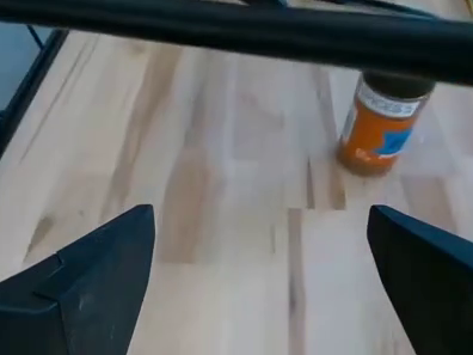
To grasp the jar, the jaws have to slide right.
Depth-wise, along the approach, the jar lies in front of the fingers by 14.4 centimetres.
